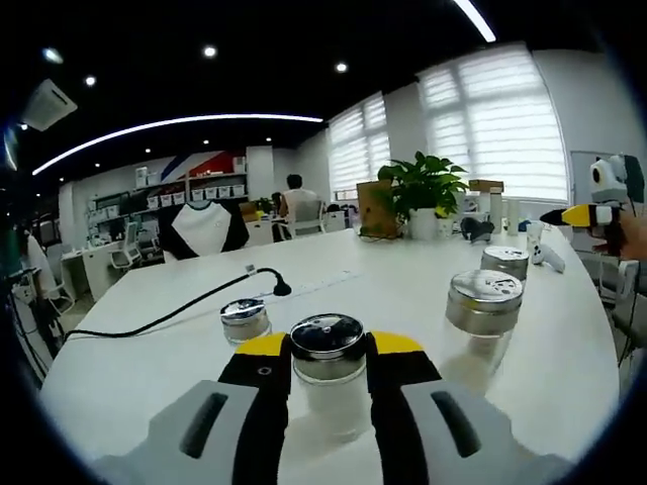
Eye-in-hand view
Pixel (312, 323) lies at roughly 5.0 inches from the camera.
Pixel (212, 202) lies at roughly 38.5 inches from the camera.
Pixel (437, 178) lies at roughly 27.9 inches from the camera.
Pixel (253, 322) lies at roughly 6.5 inches from the camera.
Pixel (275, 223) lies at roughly 111.7 inches from the camera.
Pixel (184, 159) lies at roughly 153.3 inches from the camera.
